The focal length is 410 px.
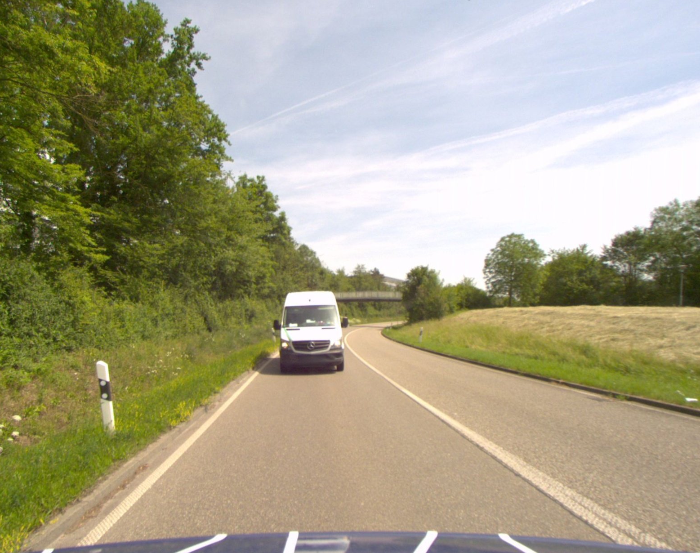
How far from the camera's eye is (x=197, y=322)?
19017 mm

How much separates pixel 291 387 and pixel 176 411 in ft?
13.0

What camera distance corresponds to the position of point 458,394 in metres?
8.95

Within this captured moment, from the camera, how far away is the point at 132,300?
1448 centimetres

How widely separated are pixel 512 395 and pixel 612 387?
193cm

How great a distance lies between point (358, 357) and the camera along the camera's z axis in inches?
676

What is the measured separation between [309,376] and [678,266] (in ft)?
146

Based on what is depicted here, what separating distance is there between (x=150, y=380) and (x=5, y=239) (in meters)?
4.59

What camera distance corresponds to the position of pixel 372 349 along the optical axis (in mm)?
21918

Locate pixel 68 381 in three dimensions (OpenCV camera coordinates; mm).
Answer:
(-5883, 2159, 7574)

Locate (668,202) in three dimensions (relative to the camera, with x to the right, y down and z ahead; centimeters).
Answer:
(3098, -691, 4697)

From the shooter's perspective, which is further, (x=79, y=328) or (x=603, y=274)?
(x=603, y=274)

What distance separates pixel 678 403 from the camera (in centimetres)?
751

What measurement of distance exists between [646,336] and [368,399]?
12.7 metres

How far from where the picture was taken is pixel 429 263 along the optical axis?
205ft

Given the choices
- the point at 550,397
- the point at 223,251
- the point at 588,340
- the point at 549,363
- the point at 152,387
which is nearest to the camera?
the point at 550,397

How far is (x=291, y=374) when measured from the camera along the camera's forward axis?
12.4m

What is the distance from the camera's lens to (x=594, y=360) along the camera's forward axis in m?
13.0

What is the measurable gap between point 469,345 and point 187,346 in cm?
1418

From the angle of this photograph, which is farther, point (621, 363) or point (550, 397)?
point (621, 363)

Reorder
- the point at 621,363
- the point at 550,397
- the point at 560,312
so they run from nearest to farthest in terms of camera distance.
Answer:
the point at 550,397
the point at 621,363
the point at 560,312

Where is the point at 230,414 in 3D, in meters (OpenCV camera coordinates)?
(-2.23, 2.53, 7.03)

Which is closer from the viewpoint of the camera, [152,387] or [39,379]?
[39,379]
